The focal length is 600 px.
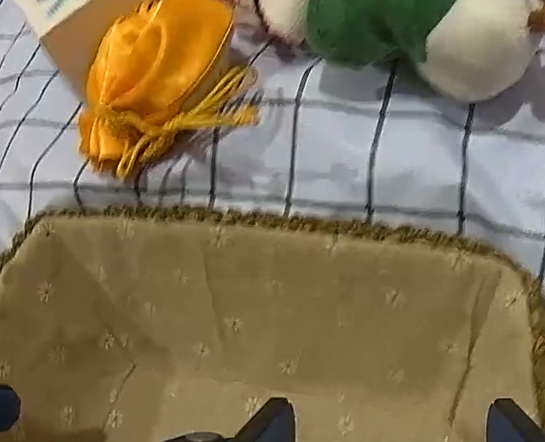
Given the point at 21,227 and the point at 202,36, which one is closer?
the point at 202,36

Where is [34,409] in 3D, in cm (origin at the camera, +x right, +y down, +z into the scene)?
(-11.9, 8.7, 26.9)

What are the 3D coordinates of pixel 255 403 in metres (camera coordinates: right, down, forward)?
(-0.010, 0.088, 0.288)

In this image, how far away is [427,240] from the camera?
8.76 inches

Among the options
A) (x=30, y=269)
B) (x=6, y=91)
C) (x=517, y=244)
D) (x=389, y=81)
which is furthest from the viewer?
(x=6, y=91)

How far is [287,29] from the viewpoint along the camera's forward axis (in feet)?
0.811

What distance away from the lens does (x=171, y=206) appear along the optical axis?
26.3 centimetres

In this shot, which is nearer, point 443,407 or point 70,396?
point 443,407

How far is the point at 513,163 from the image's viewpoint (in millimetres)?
216

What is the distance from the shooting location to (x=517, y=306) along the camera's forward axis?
0.198m

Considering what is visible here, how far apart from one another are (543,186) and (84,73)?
224mm

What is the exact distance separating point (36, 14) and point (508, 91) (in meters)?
0.230

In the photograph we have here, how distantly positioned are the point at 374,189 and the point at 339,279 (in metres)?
0.039

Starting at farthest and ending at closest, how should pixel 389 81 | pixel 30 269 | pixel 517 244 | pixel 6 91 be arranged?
pixel 6 91 > pixel 30 269 > pixel 389 81 > pixel 517 244

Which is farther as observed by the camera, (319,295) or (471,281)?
(319,295)

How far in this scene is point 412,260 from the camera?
0.221 m

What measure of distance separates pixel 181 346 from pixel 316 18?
172mm

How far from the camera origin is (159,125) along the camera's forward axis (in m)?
0.245

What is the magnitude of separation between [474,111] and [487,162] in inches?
0.95

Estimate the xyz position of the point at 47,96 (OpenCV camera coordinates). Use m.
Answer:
(-0.133, -0.073, 0.333)

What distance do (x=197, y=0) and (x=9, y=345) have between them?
175 mm

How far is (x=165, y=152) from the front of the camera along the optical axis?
260mm

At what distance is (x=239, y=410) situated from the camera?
0.288 m
